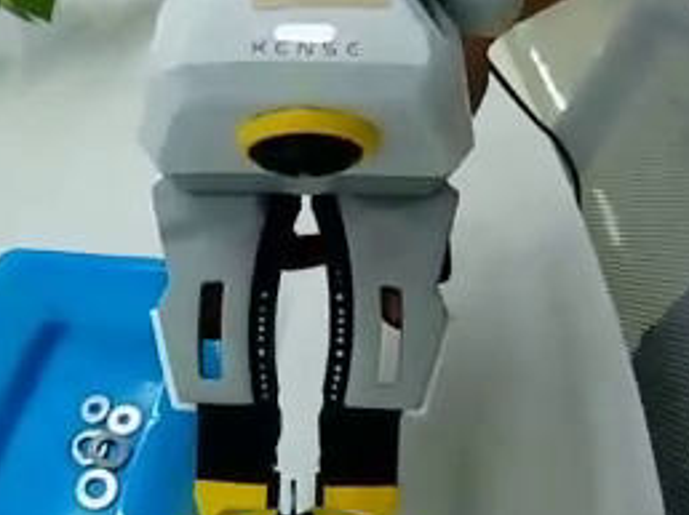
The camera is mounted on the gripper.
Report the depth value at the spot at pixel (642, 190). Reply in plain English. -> The spot at pixel (642, 190) has a depth from the camera of 36.8 centimeters.
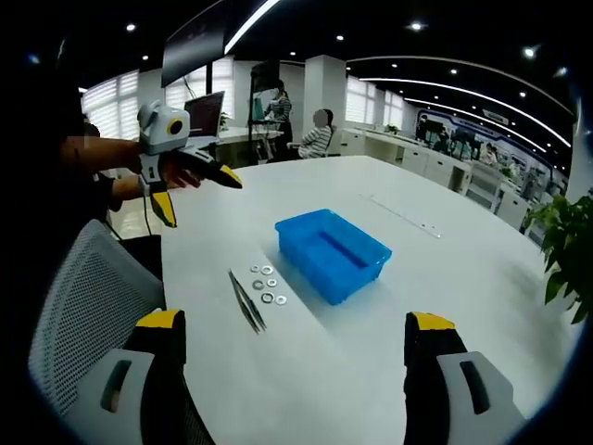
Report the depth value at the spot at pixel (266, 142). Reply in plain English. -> The spot at pixel (266, 142) has a depth from the camera of 227.7 centimeters.
